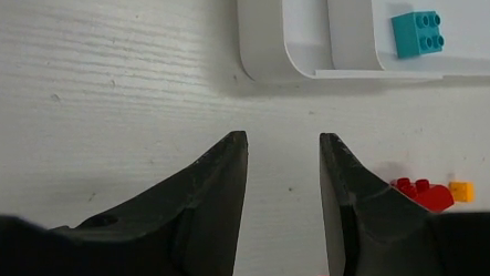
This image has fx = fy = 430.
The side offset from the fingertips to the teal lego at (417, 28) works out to 88 mm to the right.
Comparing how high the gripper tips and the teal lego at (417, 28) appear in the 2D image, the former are lower.
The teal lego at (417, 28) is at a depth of 314 mm.
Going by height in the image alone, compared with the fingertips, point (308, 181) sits lower.
